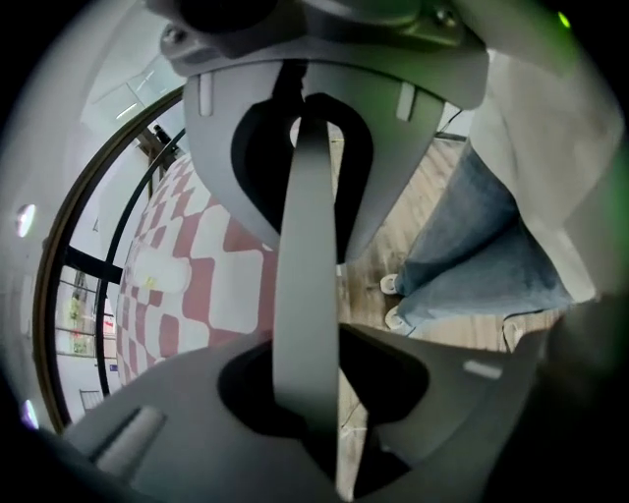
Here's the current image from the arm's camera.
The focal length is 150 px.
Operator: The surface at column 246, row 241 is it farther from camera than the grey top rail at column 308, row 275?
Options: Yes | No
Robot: Yes
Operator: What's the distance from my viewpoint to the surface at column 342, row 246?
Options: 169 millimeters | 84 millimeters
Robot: 84 millimeters
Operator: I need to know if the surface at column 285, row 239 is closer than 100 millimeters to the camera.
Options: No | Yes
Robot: Yes
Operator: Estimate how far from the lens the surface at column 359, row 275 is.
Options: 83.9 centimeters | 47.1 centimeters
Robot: 83.9 centimeters
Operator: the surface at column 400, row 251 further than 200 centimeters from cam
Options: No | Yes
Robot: No
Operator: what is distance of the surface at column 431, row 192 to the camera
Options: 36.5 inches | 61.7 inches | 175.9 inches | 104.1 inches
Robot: 36.5 inches
